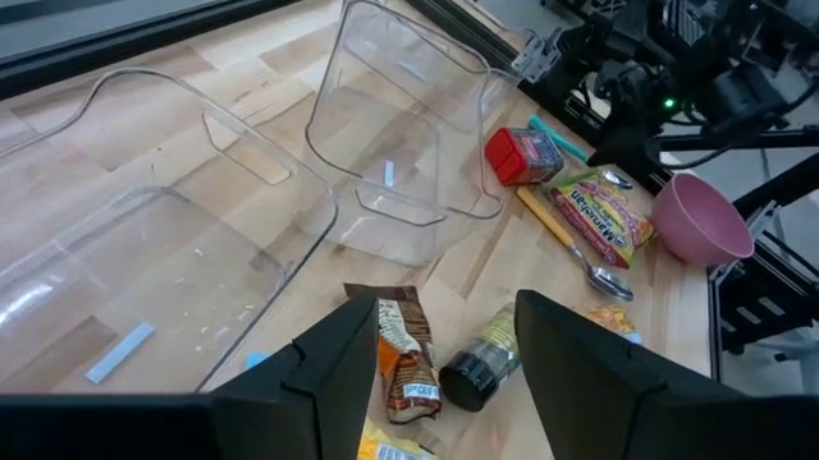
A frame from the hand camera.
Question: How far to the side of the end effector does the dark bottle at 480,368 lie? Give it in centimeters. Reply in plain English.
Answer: Centering the tool tip on the dark bottle at 480,368 calls for a sideways translation of 4.2 centimeters right.

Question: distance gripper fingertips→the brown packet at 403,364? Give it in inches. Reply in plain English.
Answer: The distance separating the brown packet at 403,364 from the fingertips is 8.6 inches.

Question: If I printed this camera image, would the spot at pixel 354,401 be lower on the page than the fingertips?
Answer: Yes.

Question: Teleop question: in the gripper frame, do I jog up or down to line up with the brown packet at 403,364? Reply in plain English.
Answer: To aim directly at the brown packet at 403,364, the end effector must shift, in its own frame, down.

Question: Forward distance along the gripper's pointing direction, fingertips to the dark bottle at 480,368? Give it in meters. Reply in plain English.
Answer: Looking down the gripper's axis, the fingertips are behind the dark bottle at 480,368 by 0.175 meters.

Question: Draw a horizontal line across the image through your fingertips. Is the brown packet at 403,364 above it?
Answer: No.

